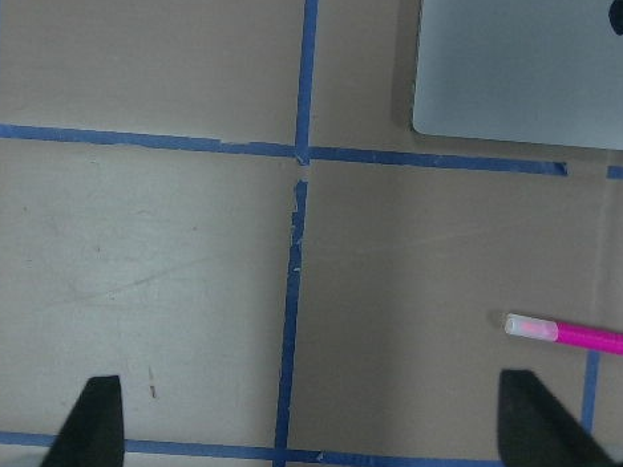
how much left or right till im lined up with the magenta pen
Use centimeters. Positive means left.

-18.8

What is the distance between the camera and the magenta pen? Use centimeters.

47.3

